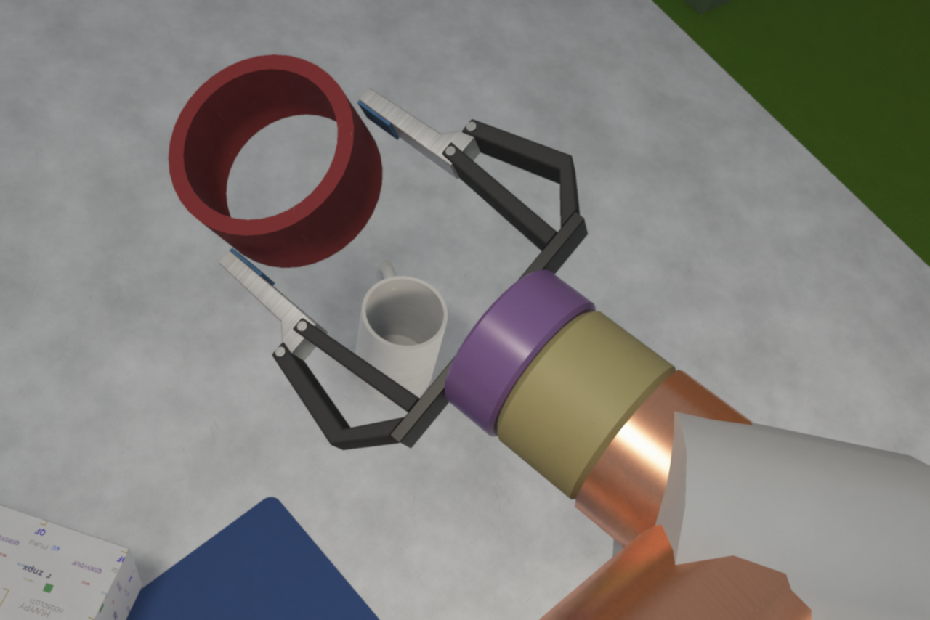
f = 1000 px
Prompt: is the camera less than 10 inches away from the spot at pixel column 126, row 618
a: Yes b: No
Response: b

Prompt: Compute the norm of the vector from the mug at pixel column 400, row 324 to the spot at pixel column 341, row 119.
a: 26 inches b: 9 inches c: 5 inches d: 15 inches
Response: d

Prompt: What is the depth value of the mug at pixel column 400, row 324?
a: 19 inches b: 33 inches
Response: b

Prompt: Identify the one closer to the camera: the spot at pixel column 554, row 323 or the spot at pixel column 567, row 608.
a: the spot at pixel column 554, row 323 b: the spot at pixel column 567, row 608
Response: b

